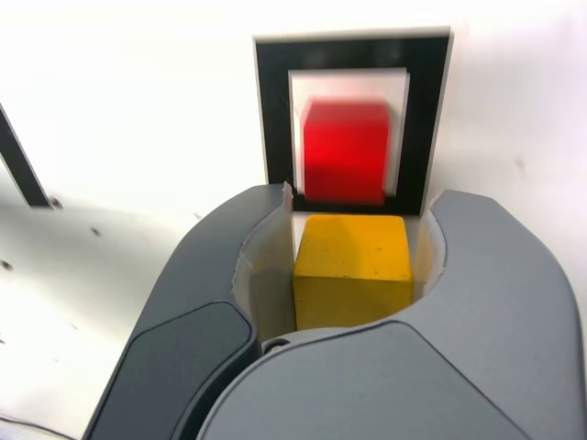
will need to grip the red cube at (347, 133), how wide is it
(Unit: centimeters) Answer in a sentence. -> It's about 4.0 cm across.
